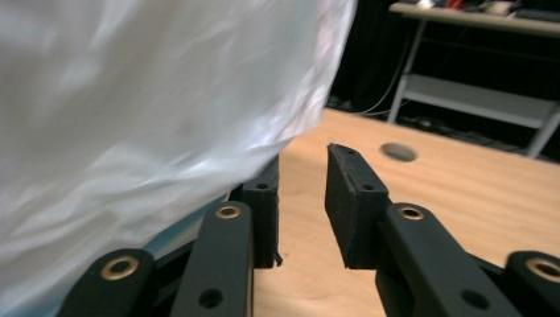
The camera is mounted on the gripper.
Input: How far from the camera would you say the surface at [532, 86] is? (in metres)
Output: 1.449m
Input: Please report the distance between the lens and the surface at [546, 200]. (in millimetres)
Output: 331mm
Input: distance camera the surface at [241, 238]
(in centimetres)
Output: 6.2cm
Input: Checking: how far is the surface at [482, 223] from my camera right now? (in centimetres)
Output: 29.0cm
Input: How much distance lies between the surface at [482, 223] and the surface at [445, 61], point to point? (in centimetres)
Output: 163.5cm
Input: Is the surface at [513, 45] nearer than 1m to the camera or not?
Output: No
